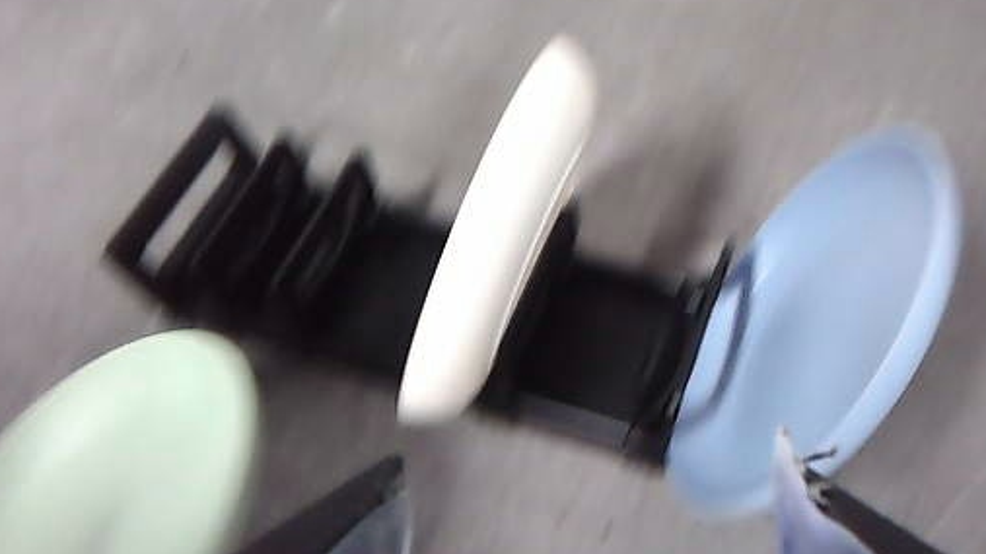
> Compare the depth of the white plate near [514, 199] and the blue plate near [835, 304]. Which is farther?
The blue plate is the more distant one.
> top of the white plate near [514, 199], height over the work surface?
It reaches 7.7 in.
